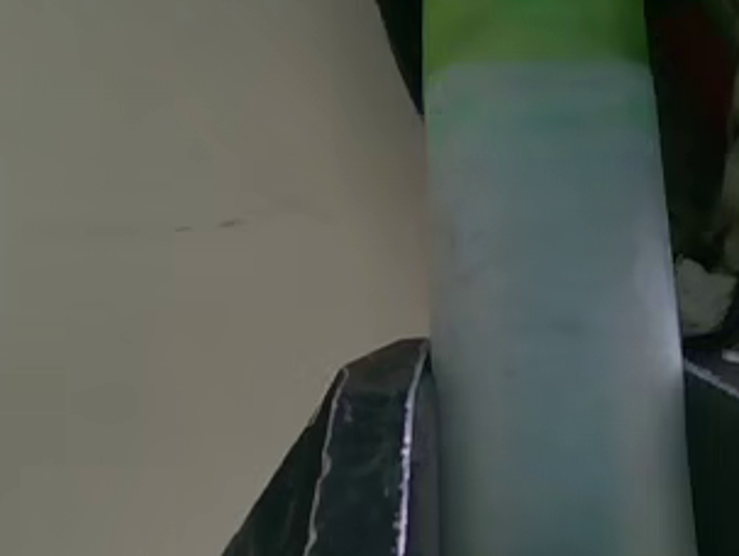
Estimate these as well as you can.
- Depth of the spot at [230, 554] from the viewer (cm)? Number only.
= 6.6
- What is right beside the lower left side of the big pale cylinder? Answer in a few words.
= a black gripper finger
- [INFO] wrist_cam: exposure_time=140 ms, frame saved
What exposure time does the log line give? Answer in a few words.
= 140 ms
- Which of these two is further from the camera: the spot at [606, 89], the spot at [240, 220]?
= spot at [240, 220]
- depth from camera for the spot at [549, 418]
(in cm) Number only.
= 8.2
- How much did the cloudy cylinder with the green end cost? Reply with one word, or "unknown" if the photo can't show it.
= Unknown
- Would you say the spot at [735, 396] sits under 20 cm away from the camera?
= yes
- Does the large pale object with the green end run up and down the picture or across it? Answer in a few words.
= up and down
